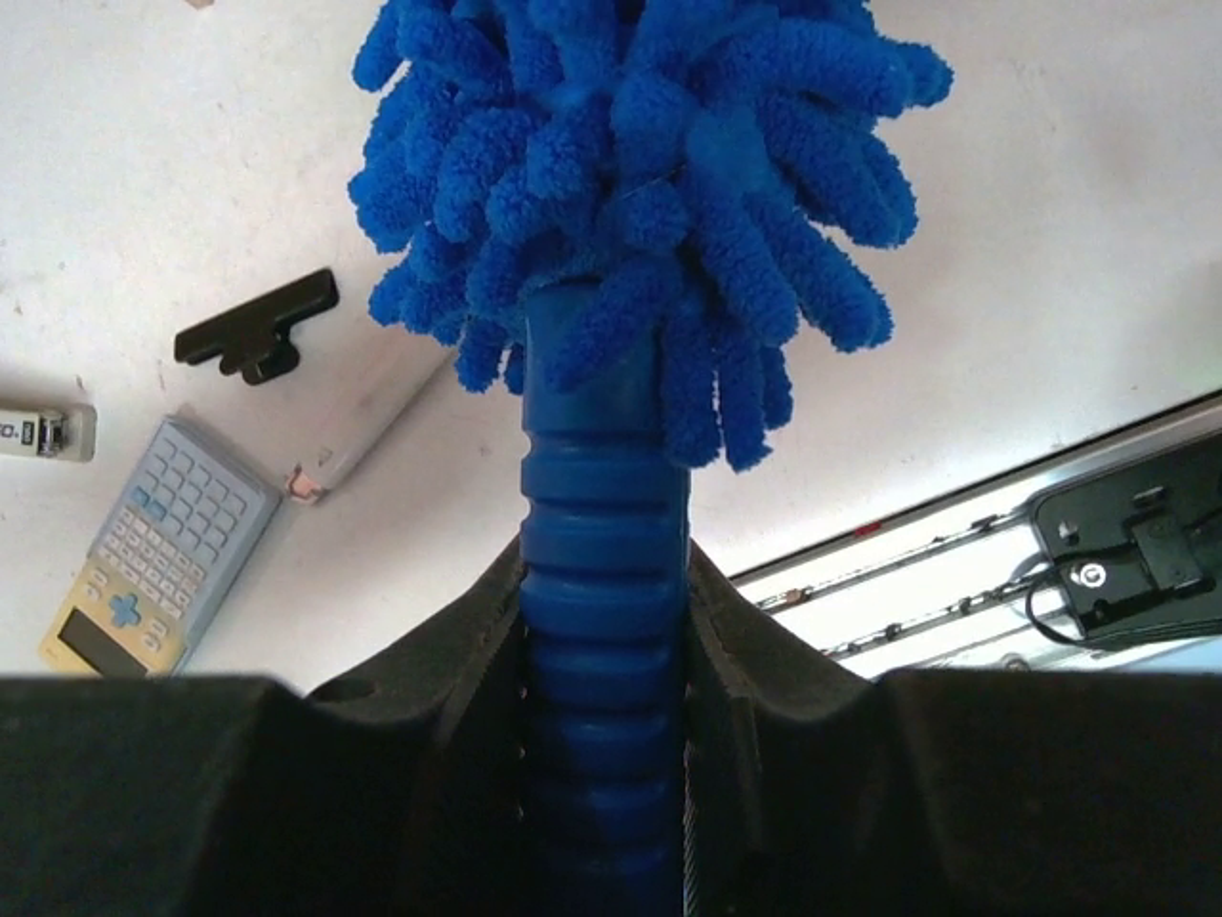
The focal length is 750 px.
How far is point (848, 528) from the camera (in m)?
0.343
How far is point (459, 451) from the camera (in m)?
0.383
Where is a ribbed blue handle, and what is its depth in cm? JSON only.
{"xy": [604, 478], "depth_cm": 10.7}
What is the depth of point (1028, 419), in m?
0.326
